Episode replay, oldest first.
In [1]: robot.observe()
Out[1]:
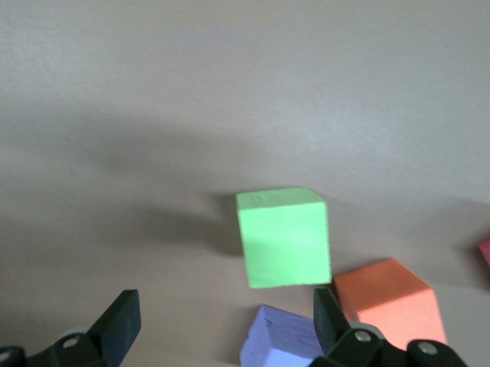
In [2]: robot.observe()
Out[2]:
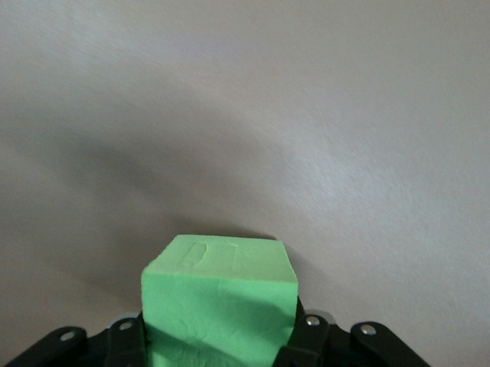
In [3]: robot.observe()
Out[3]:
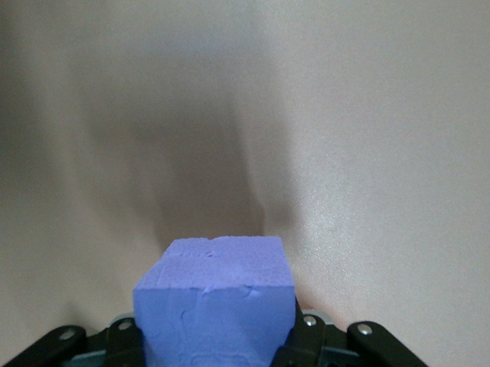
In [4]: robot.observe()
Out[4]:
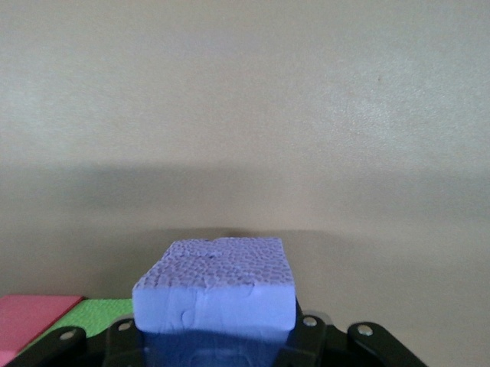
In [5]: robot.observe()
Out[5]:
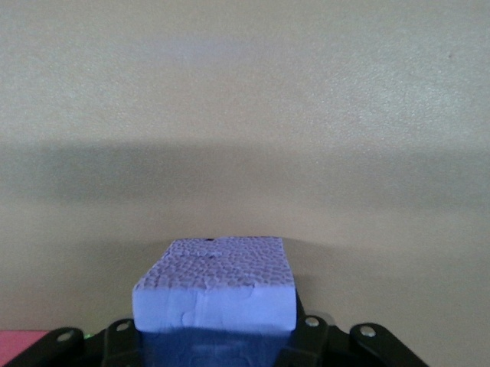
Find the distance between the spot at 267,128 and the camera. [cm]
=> 14.9cm.
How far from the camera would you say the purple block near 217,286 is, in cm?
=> 10.2cm.
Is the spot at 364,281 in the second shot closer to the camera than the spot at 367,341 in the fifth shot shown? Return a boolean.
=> False
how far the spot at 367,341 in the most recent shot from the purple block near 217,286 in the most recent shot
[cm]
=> 5.4cm.
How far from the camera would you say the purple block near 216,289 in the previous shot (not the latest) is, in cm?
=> 10.0cm.
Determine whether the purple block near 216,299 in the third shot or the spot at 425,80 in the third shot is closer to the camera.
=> The purple block near 216,299 in the third shot.
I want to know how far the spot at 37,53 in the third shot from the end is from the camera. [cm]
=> 19.4cm.
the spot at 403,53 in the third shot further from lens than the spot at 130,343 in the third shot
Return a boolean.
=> True
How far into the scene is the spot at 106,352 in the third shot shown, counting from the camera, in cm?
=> 9.2cm.
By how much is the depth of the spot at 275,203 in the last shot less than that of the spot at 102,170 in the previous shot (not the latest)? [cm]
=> 4.6cm.
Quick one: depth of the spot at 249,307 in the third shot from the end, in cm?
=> 10.0cm.
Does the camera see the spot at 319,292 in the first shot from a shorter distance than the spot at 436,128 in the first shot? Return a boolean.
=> True
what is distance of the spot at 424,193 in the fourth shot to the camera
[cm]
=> 19.1cm.
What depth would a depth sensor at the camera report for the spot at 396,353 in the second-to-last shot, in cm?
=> 9.3cm.
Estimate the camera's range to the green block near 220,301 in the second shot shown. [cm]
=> 11.1cm.
